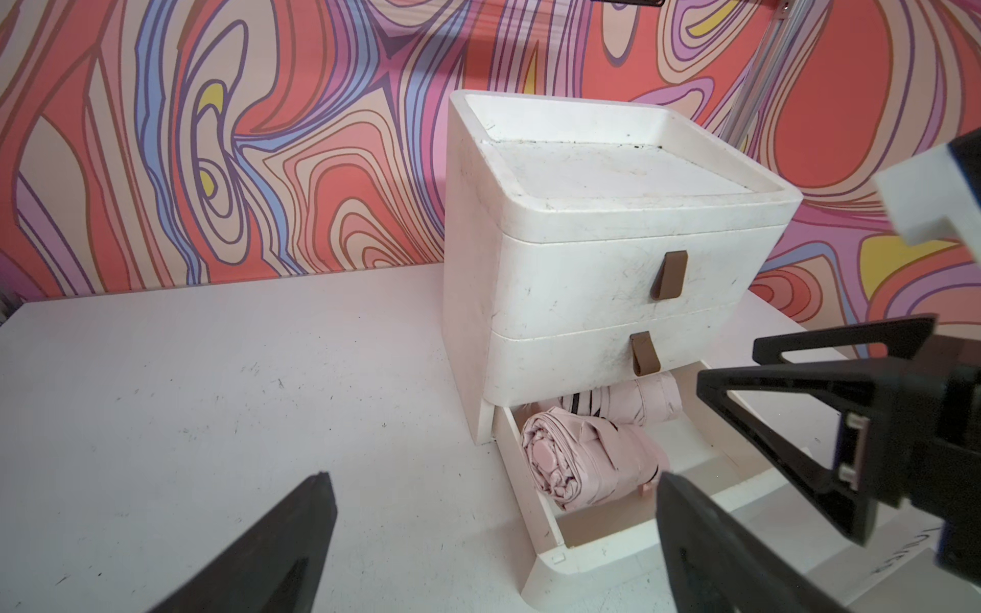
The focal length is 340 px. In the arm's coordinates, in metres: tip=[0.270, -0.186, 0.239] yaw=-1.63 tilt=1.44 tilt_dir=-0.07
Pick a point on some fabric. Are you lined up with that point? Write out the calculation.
Fabric: pixel (590, 458)
Spot straight below the gripper: below the picture
Error right in the picture ≈ 0.097 m
Error up in the picture ≈ 0.112 m
Picture right, in the arm's axes = (cos(yaw), sin(yaw)) = (cos(-1.63), sin(-1.63)) = (-0.059, -0.998)
Picture up, in the arm's axes = (-sin(yaw), cos(yaw)) = (0.998, -0.059)
Move = error right · picture right + error up · picture up = 0.097 · (-0.059, -0.998) + 0.112 · (0.998, -0.059) = (0.106, -0.103) m
Goal = tip + move = (0.270, -0.186) + (0.106, -0.103) = (0.376, -0.289) m
Length of the move = √(0.106² + (-0.103)²) = 0.148 m
Lined up (within 0.02 m)? 0.148 ≥ 0.02, so no
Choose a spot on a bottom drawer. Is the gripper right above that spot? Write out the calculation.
Bottom drawer: pixel (598, 545)
Spot straight below the gripper: below the picture
Error right in the picture ≈ 0.088 m
Error up in the picture ≈ 0.052 m
Picture right, in the arm's axes = (cos(yaw), sin(yaw)) = (cos(-1.63), sin(-1.63)) = (-0.059, -0.998)
Picture up, in the arm's axes = (-sin(yaw), cos(yaw)) = (0.998, -0.059)
Move = error right · picture right + error up · picture up = 0.088 · (-0.059, -0.998) + 0.052 · (0.998, -0.059) = (0.047, -0.091) m
Goal = tip + move = (0.270, -0.186) + (0.047, -0.091) = (0.317, -0.277) m
Length of the move = √(0.047² + (-0.091)²) = 0.102 m
Lined up (within 0.02 m)? 0.102 ≥ 0.02, so no
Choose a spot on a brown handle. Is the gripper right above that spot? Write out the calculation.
Brown handle: pixel (645, 356)
Spot straight below the gripper: below the picture
Error right in the picture ≈ 0.142 m
Error up in the picture ≈ 0.168 m
Picture right, in the arm's axes = (cos(yaw), sin(yaw)) = (cos(-1.63), sin(-1.63)) = (-0.059, -0.998)
Picture up, in the arm's axes = (-sin(yaw), cos(yaw)) = (0.998, -0.059)
Move = error right · picture right + error up · picture up = 0.142 · (-0.059, -0.998) + 0.168 · (0.998, -0.059) = (0.159, -0.152) m
Goal = tip + move = (0.270, -0.186) + (0.159, -0.152) = (0.429, -0.338) m
Length of the move = √(0.159² + (-0.152)²) = 0.220 m
Lined up (within 0.02 m)? 0.220 ≥ 0.02, so no
